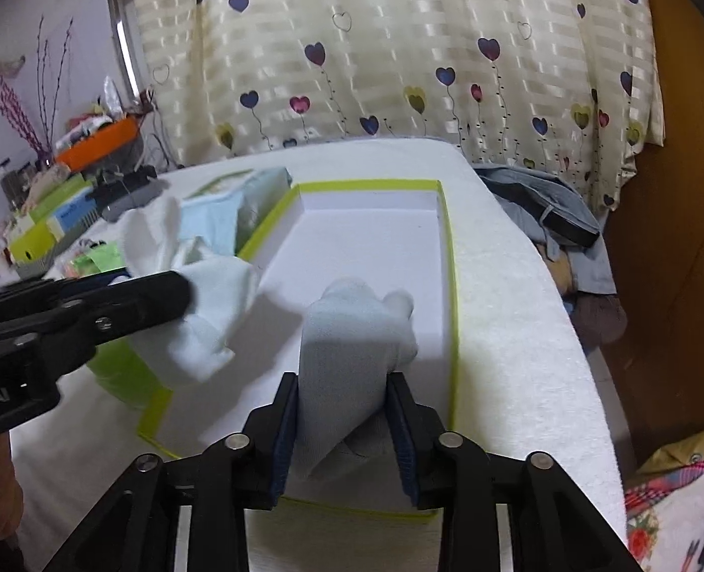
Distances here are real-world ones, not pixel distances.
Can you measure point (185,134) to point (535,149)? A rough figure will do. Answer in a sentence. The distance is about 89 cm.
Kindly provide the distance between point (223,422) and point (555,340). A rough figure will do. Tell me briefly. Best guess: 21 cm.
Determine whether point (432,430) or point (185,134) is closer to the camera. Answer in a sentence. Point (432,430) is closest.
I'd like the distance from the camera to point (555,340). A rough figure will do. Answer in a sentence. I'd say 17 cm.
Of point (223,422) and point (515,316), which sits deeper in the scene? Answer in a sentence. That's point (515,316).
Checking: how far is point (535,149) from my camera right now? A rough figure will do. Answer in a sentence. That's 67 cm.
